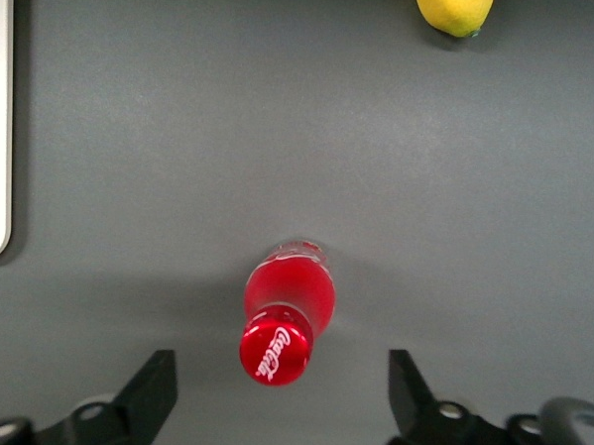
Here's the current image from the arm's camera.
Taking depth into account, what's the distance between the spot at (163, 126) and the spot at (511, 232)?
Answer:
307 mm
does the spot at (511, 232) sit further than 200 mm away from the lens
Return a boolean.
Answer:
True
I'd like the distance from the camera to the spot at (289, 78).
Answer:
319 mm
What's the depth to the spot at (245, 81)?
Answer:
320 mm
